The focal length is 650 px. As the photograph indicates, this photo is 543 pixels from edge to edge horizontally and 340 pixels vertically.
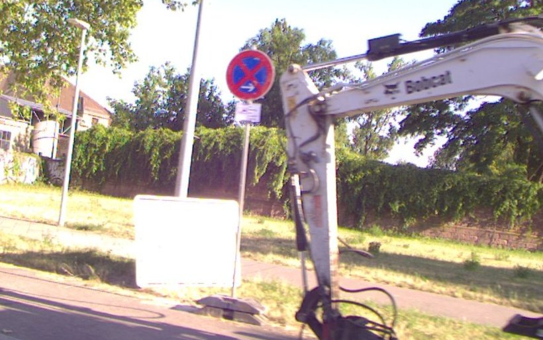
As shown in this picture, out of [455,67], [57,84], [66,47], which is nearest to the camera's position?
[455,67]

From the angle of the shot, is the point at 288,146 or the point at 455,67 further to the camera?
the point at 288,146

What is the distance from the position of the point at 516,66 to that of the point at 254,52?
3189mm

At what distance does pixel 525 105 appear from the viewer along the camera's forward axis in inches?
219

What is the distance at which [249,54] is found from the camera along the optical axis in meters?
7.81

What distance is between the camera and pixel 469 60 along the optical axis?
18.8 ft

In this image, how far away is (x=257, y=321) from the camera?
7361mm

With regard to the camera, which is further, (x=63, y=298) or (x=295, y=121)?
(x=63, y=298)

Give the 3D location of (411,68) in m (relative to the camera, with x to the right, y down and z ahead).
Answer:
(1.21, -0.85, 5.91)

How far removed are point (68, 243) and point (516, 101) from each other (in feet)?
30.3

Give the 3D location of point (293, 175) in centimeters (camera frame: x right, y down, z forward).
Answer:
(19, 5, 633)

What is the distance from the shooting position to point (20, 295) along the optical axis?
7.53m

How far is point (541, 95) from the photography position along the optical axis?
546cm

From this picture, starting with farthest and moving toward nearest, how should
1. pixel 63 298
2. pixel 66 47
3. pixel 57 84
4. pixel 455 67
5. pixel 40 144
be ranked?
pixel 40 144
pixel 57 84
pixel 66 47
pixel 63 298
pixel 455 67

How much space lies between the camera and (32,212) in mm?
17468

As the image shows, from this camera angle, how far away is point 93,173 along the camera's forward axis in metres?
37.6

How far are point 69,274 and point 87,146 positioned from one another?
98.0 ft

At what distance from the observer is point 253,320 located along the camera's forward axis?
24.1 feet

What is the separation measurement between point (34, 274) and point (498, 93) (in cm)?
646

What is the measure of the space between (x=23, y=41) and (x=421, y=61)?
1620 cm

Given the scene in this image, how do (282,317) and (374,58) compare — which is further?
(282,317)

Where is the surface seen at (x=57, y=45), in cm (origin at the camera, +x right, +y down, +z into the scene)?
(-735, -412, 2211)

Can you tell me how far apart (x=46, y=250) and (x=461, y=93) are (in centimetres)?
747
